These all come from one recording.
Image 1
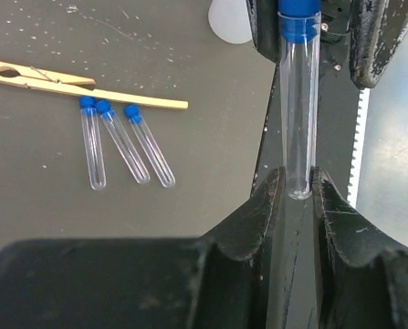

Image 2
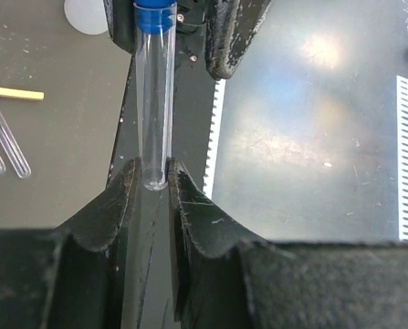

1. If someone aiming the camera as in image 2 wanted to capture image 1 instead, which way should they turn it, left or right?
left
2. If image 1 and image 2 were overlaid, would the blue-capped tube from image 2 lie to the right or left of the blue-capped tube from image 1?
left
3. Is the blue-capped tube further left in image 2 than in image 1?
yes
